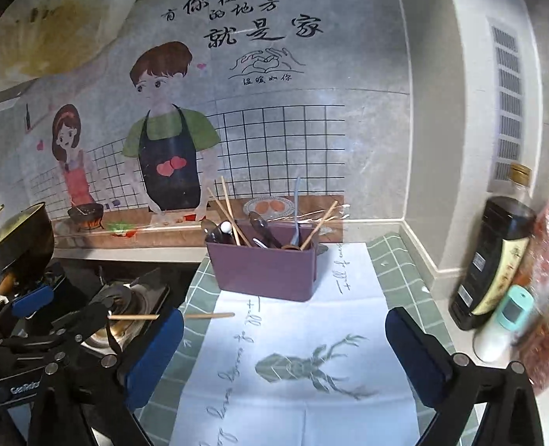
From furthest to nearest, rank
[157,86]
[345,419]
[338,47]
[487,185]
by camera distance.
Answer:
[157,86]
[338,47]
[487,185]
[345,419]

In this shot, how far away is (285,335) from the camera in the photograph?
33.6cm

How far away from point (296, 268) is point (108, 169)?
0.57 m

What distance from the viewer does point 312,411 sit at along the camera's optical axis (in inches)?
8.56

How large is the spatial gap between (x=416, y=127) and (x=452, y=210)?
0.20 metres

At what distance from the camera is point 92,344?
0.30 meters

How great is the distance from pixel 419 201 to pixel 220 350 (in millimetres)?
456

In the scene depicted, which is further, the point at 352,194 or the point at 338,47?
the point at 352,194

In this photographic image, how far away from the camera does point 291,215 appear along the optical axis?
542 mm

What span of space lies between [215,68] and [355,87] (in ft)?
0.93

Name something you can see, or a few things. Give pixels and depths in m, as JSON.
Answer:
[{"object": "purple caddy", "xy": [264, 264], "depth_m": 0.379}]

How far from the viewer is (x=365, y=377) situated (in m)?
0.25

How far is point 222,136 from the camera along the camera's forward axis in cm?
47.7

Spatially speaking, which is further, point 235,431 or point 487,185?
point 487,185

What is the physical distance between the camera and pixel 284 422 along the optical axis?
8.20 inches

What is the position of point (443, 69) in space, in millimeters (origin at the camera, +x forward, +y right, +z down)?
(248, 258, -248)

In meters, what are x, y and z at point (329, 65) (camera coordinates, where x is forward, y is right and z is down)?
(0.385, 0.102, -0.309)

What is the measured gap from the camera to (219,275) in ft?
1.39
